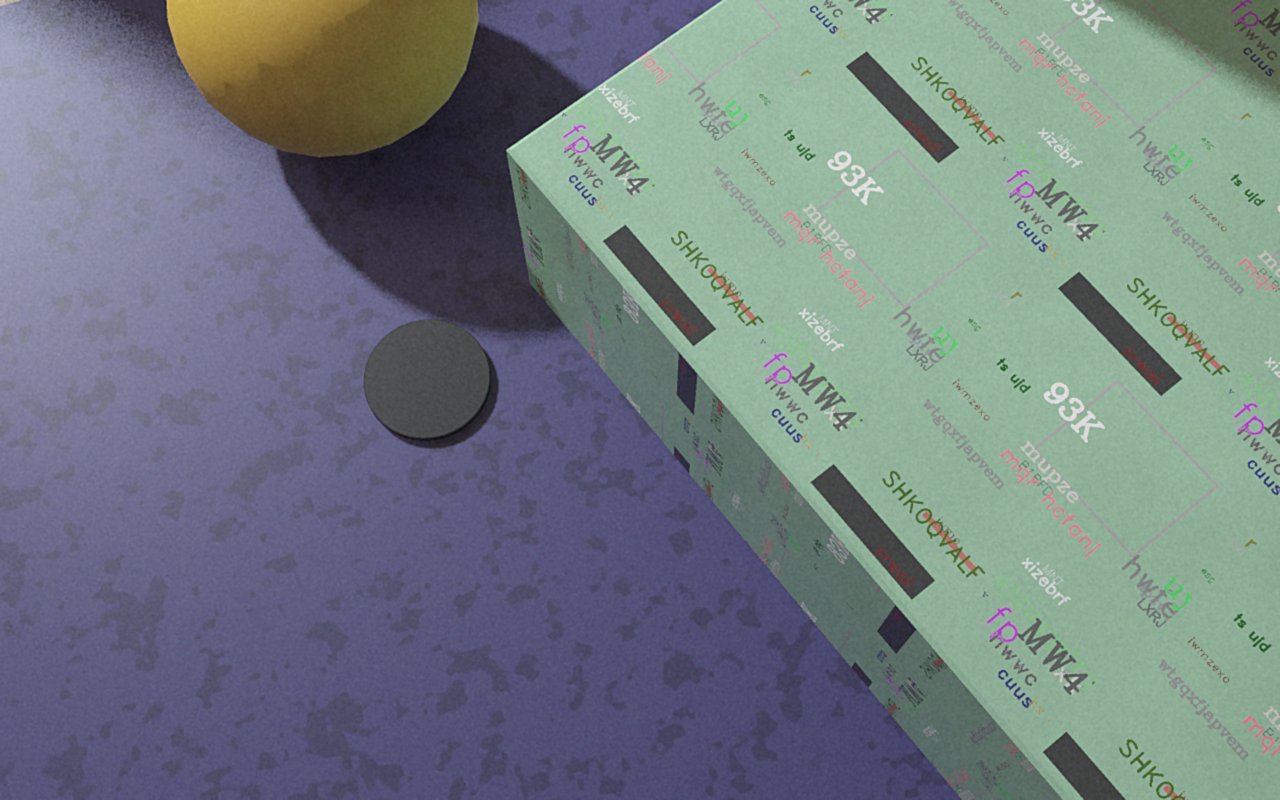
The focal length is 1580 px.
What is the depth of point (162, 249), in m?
0.33
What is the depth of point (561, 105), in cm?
33.6
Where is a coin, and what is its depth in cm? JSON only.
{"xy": [427, 380], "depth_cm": 31.3}
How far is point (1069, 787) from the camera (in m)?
0.23
